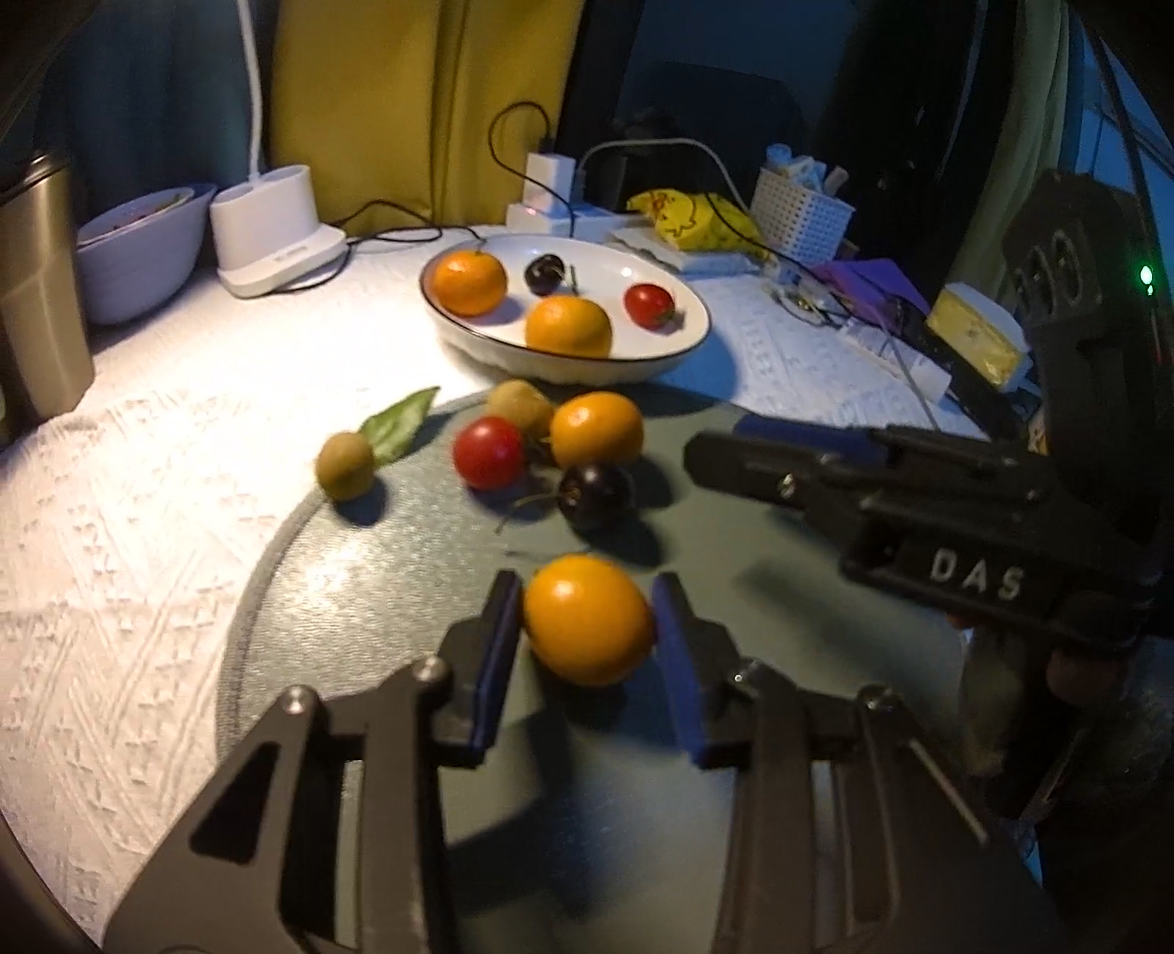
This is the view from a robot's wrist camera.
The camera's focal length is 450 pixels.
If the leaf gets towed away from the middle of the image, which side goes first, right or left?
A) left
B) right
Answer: A
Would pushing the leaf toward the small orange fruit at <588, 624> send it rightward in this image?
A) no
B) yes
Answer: B
